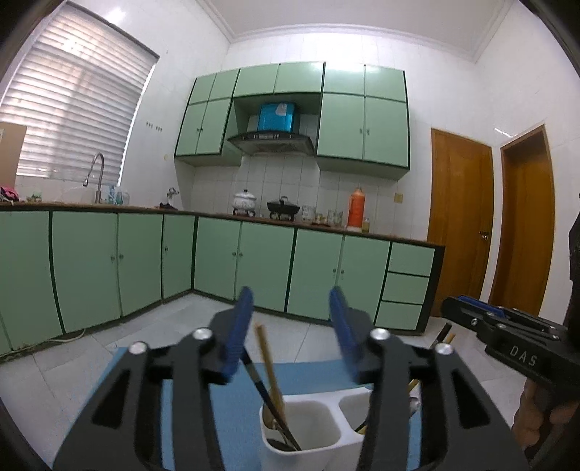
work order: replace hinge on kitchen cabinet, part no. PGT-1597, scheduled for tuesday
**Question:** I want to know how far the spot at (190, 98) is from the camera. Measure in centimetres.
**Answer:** 204

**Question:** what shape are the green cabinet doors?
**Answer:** they're rectangular.

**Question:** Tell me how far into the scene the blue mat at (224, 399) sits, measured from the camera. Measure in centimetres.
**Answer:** 29

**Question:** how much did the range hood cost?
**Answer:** can't tell from the photo

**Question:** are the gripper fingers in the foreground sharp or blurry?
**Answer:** blurry

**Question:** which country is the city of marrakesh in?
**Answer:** morocco

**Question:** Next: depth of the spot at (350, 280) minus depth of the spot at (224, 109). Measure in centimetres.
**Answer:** -30

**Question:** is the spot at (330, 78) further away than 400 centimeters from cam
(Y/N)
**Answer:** N

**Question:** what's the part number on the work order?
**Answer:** PGT-1597

